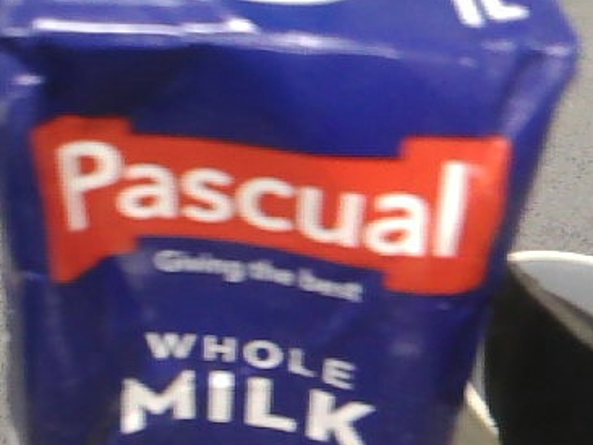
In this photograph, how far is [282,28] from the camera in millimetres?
77

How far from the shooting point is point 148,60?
0.075m

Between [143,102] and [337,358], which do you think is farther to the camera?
[337,358]

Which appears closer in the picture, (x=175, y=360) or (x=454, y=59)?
(x=454, y=59)

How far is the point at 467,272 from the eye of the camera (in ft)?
0.318

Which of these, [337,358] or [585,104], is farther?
[585,104]

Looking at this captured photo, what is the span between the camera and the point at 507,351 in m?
0.104

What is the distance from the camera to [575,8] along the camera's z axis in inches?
26.83

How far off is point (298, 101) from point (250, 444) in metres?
0.056

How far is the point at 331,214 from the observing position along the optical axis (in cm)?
8.9

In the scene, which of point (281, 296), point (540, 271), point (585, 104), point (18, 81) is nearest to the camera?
point (18, 81)

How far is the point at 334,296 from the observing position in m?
0.097

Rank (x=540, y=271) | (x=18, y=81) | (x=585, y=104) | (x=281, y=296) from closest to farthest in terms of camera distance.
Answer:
(x=18, y=81) < (x=281, y=296) < (x=540, y=271) < (x=585, y=104)

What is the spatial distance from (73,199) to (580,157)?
43.5 cm

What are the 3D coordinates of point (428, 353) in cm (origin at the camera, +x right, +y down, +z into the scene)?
(1.6, 1.6, 10.4)

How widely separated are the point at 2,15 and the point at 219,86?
2.2 centimetres

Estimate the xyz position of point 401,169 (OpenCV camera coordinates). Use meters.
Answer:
(0.011, -0.006, 0.086)

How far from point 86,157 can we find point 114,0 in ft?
0.053

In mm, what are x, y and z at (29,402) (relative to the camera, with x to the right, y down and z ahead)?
(-34, 23, 101)

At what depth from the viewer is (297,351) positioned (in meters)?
0.102

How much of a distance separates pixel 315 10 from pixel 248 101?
0.46 inches

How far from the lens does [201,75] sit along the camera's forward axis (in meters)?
0.076
